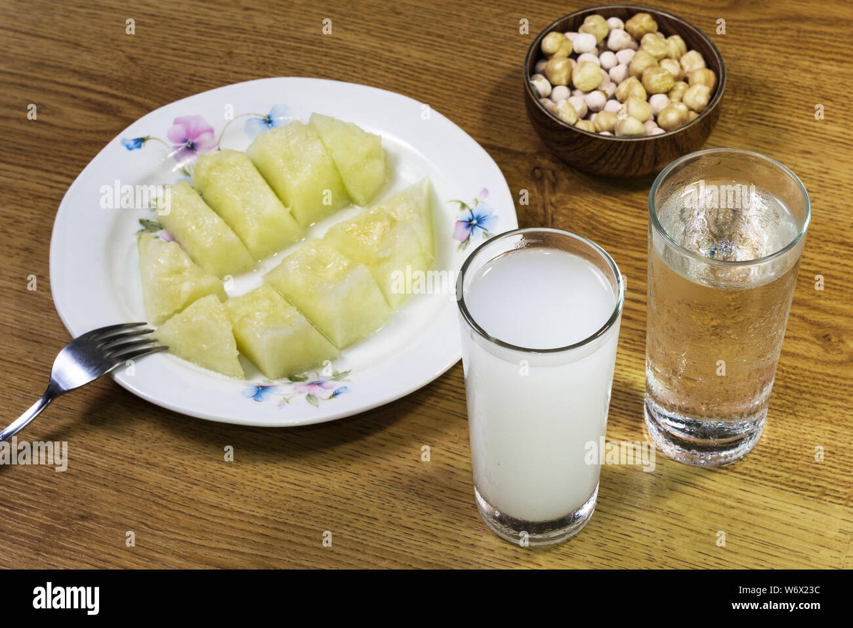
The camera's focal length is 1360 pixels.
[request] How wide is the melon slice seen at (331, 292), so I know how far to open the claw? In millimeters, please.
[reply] 33
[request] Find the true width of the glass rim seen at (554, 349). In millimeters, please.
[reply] 58
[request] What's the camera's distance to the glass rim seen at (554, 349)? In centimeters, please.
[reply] 45.8
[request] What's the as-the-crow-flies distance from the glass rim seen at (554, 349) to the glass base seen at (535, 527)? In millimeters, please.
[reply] 107
